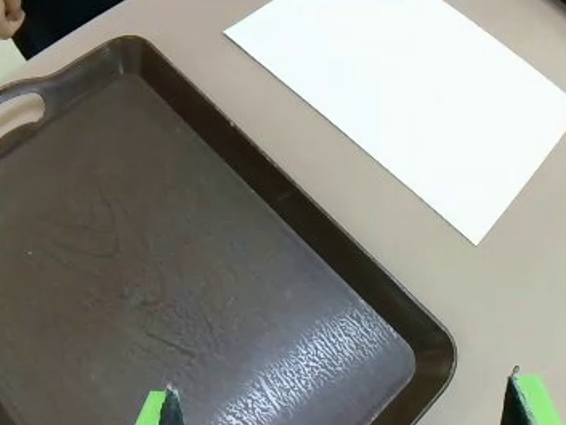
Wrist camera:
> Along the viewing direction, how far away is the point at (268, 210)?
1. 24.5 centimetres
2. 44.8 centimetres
2.
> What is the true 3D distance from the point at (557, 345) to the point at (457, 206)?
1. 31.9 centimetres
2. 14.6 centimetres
2.
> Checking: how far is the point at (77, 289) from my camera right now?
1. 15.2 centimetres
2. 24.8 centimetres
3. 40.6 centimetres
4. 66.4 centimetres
3.
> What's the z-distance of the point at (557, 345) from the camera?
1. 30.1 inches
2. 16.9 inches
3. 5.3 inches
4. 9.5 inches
2.
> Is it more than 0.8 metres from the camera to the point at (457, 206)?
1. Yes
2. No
2.
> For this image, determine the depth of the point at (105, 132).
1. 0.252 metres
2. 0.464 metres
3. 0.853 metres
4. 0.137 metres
2.
